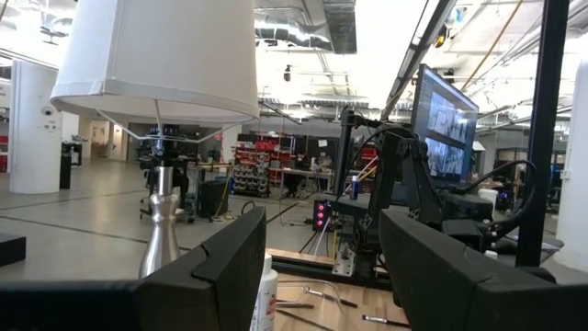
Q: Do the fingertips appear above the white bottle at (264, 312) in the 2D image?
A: Yes.
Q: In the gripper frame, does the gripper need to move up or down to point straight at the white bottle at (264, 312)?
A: Go down.
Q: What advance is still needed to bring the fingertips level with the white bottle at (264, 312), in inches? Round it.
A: 10 in or so.
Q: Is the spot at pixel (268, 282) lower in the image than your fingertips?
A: Yes.
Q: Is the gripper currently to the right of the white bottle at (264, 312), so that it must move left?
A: yes
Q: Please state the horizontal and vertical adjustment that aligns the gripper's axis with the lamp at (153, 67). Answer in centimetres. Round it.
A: It's 17 cm left and 5 cm up.
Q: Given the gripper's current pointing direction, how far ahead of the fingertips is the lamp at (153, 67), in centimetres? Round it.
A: The lamp at (153, 67) is 26 cm ahead.
